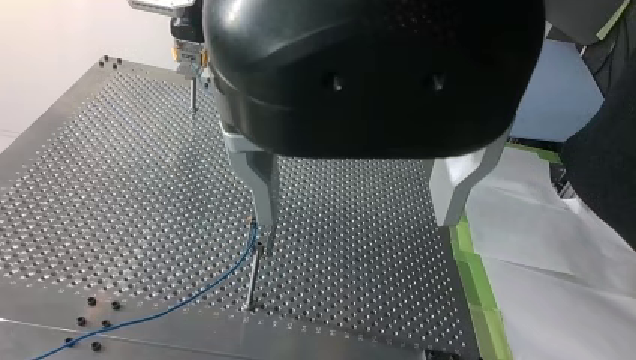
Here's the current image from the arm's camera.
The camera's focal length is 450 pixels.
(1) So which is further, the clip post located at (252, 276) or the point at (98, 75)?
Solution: The farther one is the point at (98, 75).
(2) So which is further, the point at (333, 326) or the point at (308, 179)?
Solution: The farther one is the point at (308, 179).
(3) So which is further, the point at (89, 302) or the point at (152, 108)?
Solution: The farther one is the point at (152, 108).
